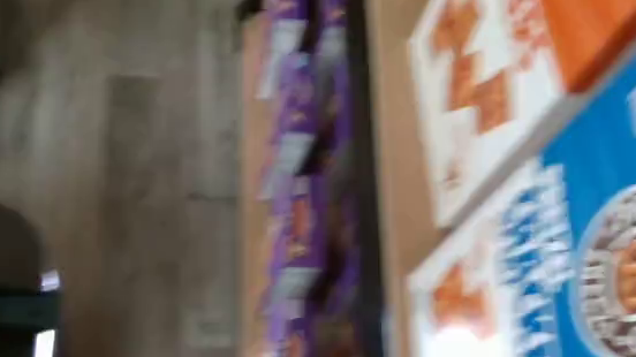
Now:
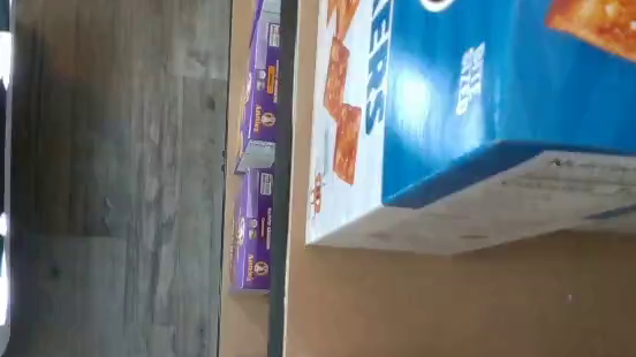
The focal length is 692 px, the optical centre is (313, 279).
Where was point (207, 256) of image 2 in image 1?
out of view
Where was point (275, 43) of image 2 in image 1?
[291, 317]
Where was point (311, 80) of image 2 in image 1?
out of view
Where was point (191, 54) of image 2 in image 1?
[197, 327]
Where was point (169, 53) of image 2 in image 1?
[177, 327]
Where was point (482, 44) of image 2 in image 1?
out of view
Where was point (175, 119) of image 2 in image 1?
out of view
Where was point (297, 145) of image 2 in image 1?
out of view
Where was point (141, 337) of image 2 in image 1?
out of view
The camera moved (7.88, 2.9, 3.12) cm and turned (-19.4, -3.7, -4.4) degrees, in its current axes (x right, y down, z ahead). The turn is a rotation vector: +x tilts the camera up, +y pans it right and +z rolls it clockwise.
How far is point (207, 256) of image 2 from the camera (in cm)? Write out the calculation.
Match in image 1: out of view, so can't triangulate
Depth ≈ 104.6 cm
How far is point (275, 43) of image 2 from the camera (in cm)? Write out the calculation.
Match in image 1: (291, 317)
Lens distortion: small
Without the rotation = (291, 317) rotated by (19.4, 3.7, 4.4) degrees = (342, 77)
Shift in x = 342 - 275 = 67 px
Pixels from centre = 342 - 313 = 29 px
Depth = (focal length * move right - pixels from centre * move ahead) / shift = (692 * 7.88 - 29 * 3.12) / 67 = (5452.96 - 90.48) / 67 = 5362.48 / 67 = 80.0 cm
